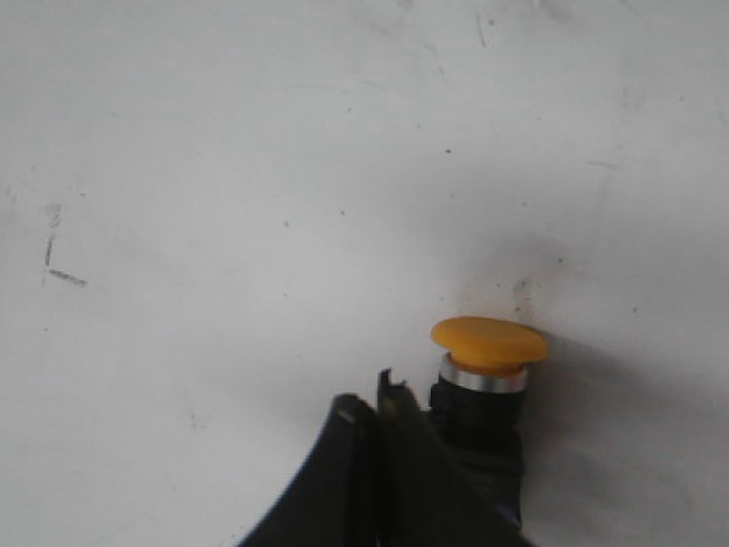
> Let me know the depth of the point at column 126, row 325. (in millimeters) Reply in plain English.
The z-distance from the camera to the point at column 126, row 325 is 259 mm.
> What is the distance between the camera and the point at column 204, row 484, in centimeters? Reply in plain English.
Relative to the camera, the point at column 204, row 484 sits at a depth of 25.7 cm.
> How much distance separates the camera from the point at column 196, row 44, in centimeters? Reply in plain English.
The camera is separated from the point at column 196, row 44 by 24.5 cm.
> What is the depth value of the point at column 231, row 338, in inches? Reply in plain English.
Along the camera's viewing axis, the point at column 231, row 338 is 9.9 in out.
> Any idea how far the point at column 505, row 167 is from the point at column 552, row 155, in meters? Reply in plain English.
The segment joining the point at column 505, row 167 and the point at column 552, row 155 has a length of 0.016 m.
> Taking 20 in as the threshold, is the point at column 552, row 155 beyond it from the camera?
No
